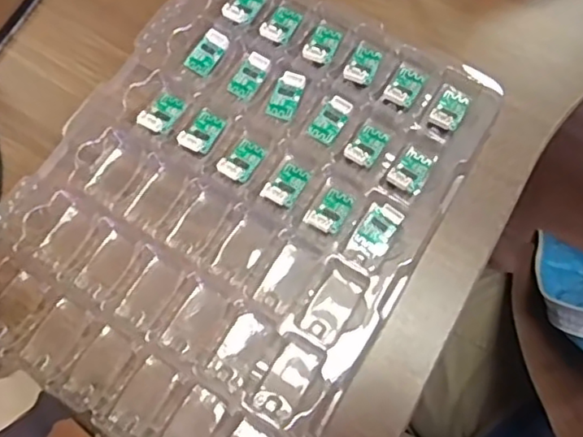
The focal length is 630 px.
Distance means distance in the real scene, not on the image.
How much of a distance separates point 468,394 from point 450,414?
0.092 ft

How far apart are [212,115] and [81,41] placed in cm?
10.5

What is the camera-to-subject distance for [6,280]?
1.198 ft

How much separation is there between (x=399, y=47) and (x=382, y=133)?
0.056 meters

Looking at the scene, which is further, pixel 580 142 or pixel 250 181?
pixel 580 142

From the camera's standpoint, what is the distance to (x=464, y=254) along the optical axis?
355mm

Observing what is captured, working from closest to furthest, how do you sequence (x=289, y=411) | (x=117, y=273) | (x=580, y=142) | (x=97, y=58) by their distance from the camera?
(x=289, y=411)
(x=117, y=273)
(x=97, y=58)
(x=580, y=142)

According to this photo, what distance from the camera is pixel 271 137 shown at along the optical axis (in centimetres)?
37.6

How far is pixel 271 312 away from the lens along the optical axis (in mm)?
341

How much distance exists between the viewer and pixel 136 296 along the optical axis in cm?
35.8

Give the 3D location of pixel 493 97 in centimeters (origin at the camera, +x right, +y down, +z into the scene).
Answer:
(12.4, -7.4, 37.4)

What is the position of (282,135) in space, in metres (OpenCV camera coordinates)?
(-0.005, -0.051, 0.376)

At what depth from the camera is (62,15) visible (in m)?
0.415

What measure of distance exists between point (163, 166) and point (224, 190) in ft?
0.127

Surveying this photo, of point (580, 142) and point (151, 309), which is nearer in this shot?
point (151, 309)

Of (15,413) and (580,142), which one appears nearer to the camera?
(15,413)

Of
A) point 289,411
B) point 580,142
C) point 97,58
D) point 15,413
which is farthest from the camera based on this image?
point 580,142

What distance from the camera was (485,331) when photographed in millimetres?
542

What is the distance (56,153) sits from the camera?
0.382m

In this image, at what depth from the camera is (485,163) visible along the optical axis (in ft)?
1.207

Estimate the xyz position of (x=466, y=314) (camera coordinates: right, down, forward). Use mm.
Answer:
(159, 86, 565)

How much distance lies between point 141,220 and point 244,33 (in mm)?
133

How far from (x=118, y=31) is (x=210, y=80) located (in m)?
0.081
